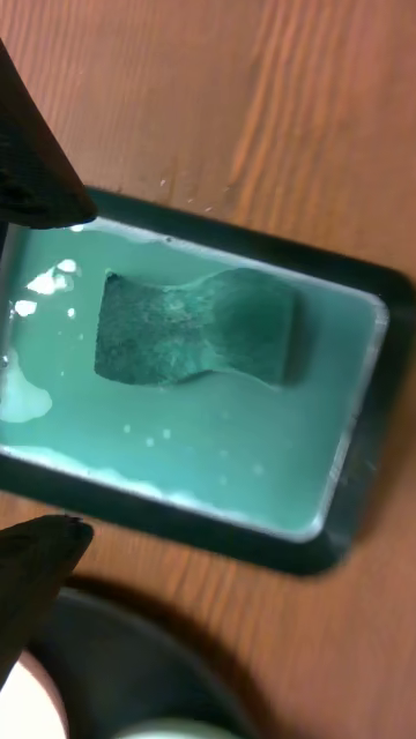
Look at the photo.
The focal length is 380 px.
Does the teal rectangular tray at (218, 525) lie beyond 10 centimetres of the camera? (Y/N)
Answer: Y
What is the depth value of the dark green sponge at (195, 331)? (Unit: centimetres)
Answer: 22.4
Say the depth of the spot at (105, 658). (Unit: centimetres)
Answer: 26.7
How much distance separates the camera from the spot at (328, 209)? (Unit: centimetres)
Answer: 24.3
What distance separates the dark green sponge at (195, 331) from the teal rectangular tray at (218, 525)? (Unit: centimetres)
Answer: 13.0
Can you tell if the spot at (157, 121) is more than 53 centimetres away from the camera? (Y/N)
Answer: N
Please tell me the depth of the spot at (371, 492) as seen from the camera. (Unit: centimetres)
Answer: 25.6
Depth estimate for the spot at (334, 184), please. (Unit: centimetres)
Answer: 24.2
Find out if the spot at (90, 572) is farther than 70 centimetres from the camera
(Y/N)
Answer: N
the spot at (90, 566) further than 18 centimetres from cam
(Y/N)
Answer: Y
